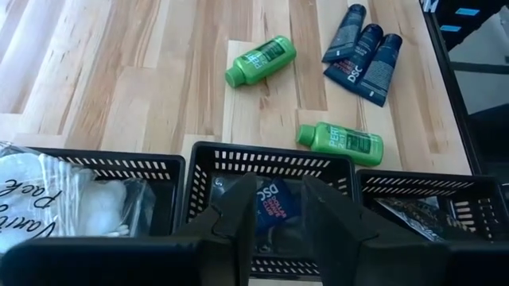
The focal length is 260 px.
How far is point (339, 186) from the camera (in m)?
0.264
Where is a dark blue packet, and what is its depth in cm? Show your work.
Location: (278, 209)
Edge pixels: (262, 188), (279, 223)
Size in pixels = sqrt((279 - 262)^2 + (223 - 188)^2) = 39 px
Actual size ≈ 4.0 cm
Distance from the camera = focal length * actual size / size in pixels = 260 * 4.0 / 39 = 26.7 cm
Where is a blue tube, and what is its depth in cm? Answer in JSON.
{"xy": [342, 48], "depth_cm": 34.5}
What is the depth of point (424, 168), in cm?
31.8
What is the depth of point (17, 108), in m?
0.286
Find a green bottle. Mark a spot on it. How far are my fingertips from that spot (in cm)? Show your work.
Where the fingertips would meet: at (280, 191), depth ≈ 11.0 cm
Green bottle: at (264, 59), depth ≈ 32.0 cm
Forward = object depth - fingertip depth = 32.0 - 11.0 = 21.0 cm
Right of the fingertips ≈ 0.0 cm
Down from the fingertips ≈ -12.6 cm
Distance = sqrt(forward^2 + right^2 + down^2) = sqrt(21.0^2 + 0.0^2 + (-12.6)^2) = 24.5 cm
